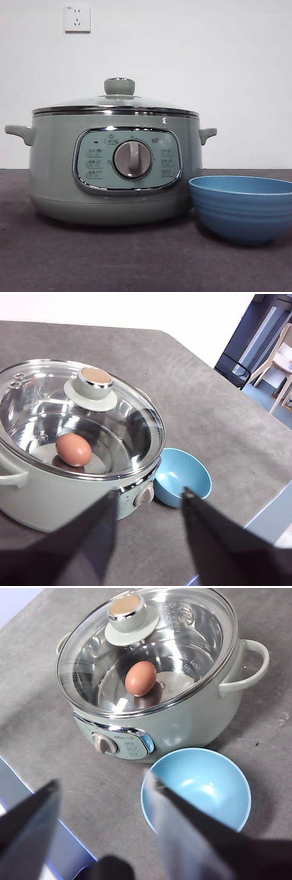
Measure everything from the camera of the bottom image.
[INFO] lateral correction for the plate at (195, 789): right
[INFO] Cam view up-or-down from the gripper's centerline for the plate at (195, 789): down
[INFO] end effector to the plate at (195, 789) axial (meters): 0.199
